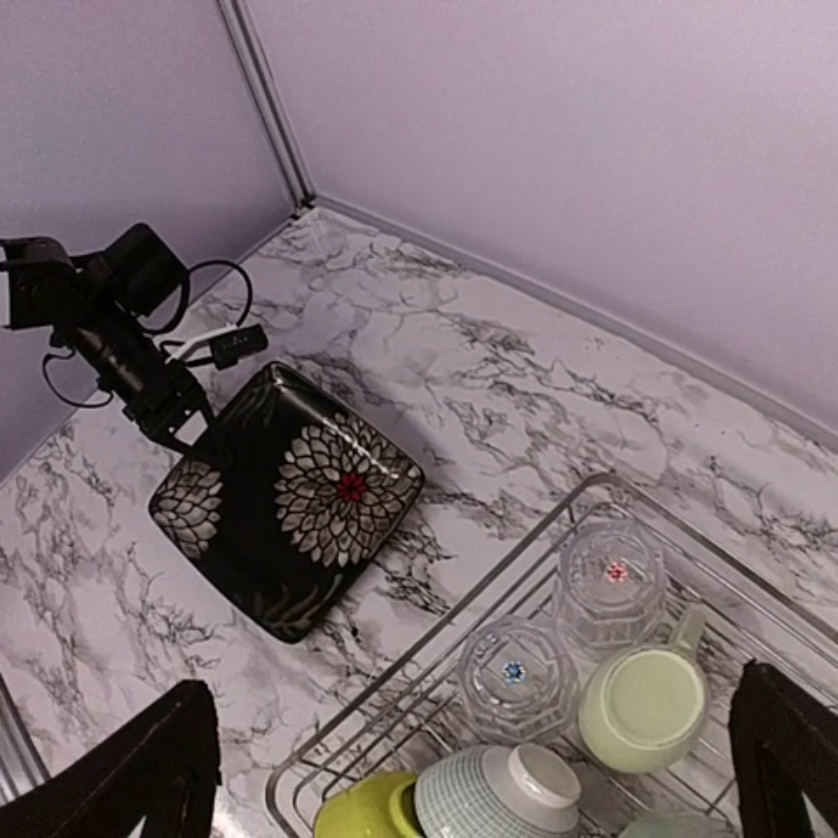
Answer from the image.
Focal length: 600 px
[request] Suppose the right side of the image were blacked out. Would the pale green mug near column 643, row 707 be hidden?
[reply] yes
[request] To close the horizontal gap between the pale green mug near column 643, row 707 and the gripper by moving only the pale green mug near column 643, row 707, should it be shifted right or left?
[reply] left
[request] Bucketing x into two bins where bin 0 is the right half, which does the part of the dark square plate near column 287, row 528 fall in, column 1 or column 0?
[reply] column 1
